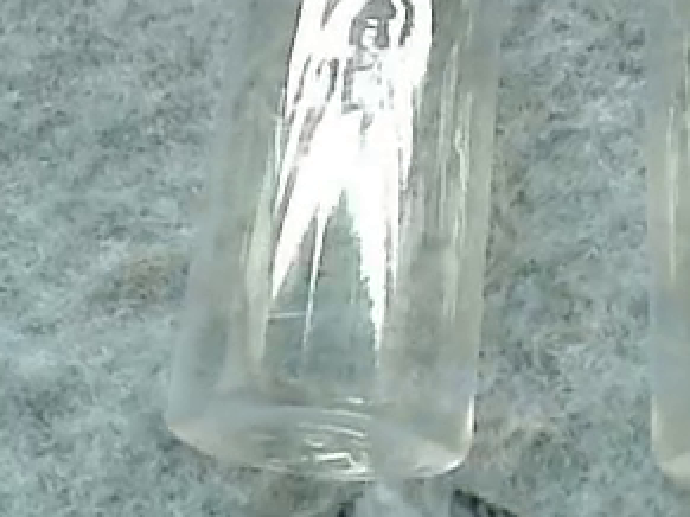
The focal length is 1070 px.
Query: Let me check the distance from point (508, 65) to point (107, 24). (Unit: cm) Round it. Say it as you would aloud.
Result: Eight centimetres
Query: Report the depth value at point (349, 330). (Unit: cm) Round it. Say it as you would aloud.
Result: Fourteen centimetres
Query: Give me the depth of point (60, 169). (Unit: cm) Round it. Say it as you would aloud.
Result: Twenty centimetres
Query: point (107, 24) or point (660, 470) nearer to camera
Result: Point (660, 470)
Query: what's the real distance point (27, 428) to point (349, 330)
(Unit: cm) Round it. Say it as you would aloud.
Result: Seven centimetres
Query: please estimate depth for point (413, 29)
(Unit: cm) Round it. Say it as you would aloud.
Result: Sixteen centimetres
Query: How far away from the viewer does point (508, 65) sit in cm? Round it. Say it as you would aloud.
Result: Nineteen centimetres
Query: In this picture, how far from the camera is point (27, 428) in cm? Round it. Say it as you would aloud.
Result: Eighteen centimetres
